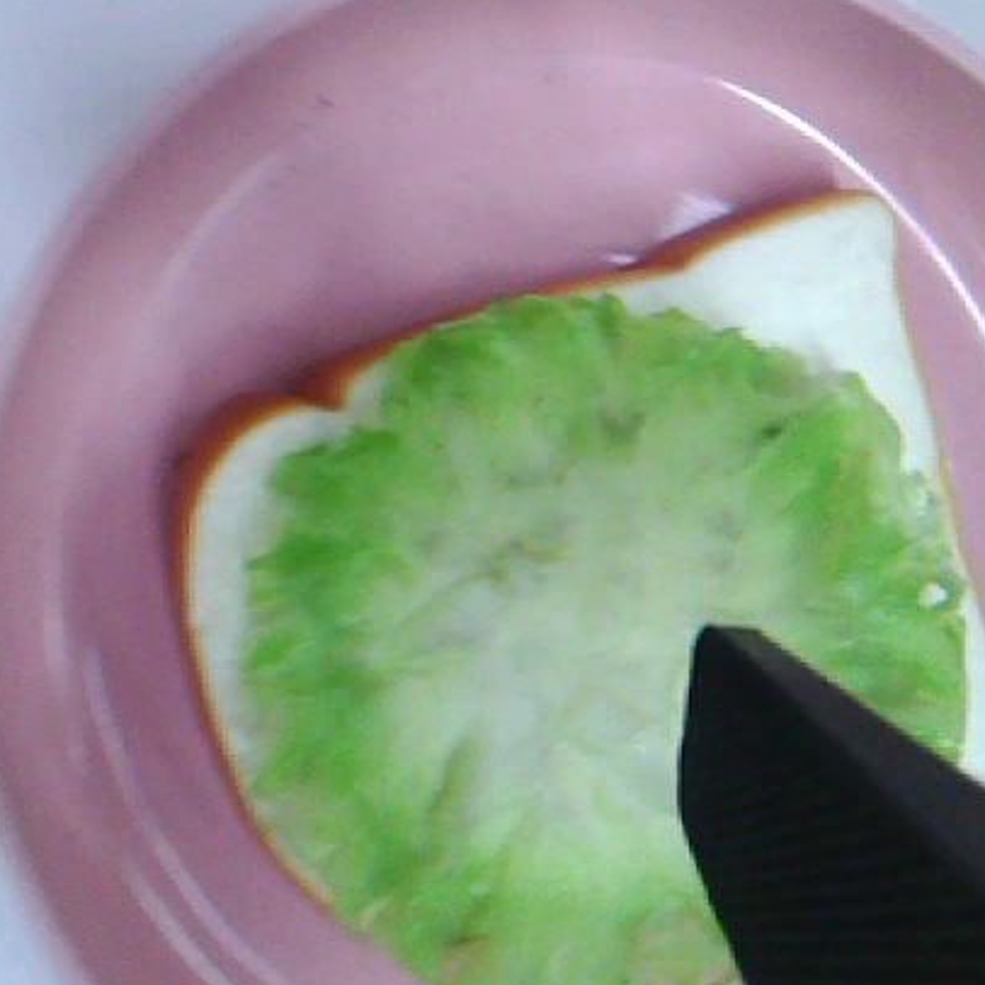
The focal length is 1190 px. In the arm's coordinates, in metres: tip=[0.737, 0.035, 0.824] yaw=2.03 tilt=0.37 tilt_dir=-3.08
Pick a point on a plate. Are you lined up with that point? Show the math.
Plate: pixel (488, 117)
Spot straight below the gripper: (261, 601)
Gap right in the picture ≈ 0.039 m
Gap up in the picture ≈ 0.079 m
Picture right, in the arm's axes = (cos(yaw), sin(yaw)) = (cos(2.03), sin(2.03)) = (-0.443, 0.896)
Picture up, in the arm's axes = (-sin(yaw), cos(yaw)) = (-0.896, -0.443)
Move = gap right * picture right + gap up * picture up = 0.039 * (-0.443, 0.896) + 0.079 * (-0.896, -0.443) = (-0.088, 0.000) m
Goal = tip + move = (0.737, 0.035) + (-0.088, 0.000) = (0.649, 0.035) m
Distance to move = sqrt((-0.088)^2 + 0.000^2) = 0.088 m
Lined up (within 0.02 m)? 0.088 >= 0.02, so no
